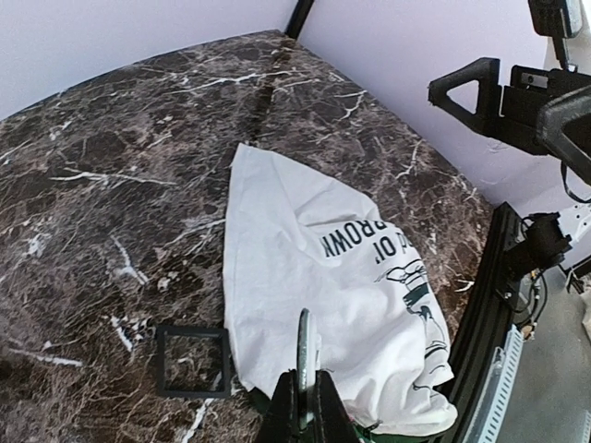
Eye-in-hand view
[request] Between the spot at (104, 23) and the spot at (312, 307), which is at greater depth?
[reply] spot at (104, 23)
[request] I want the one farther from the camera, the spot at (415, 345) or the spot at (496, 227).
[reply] spot at (496, 227)
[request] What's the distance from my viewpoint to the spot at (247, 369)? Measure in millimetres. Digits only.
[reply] 269
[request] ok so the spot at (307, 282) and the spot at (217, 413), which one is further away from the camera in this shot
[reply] spot at (307, 282)
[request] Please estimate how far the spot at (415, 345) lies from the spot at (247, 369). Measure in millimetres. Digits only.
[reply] 158
